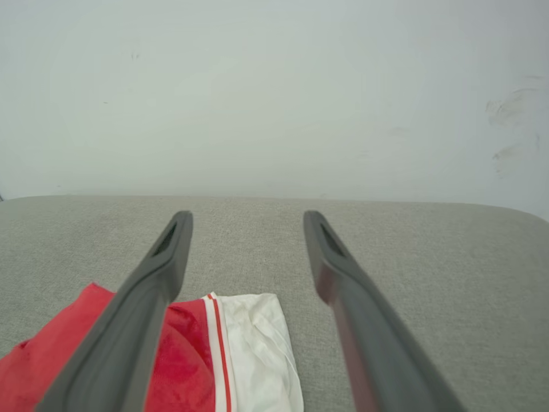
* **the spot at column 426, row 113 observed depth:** 0.565 metres
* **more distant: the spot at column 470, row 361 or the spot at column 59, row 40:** The spot at column 59, row 40
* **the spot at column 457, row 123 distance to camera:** 0.568 metres
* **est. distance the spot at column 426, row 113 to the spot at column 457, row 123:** 0.062 metres
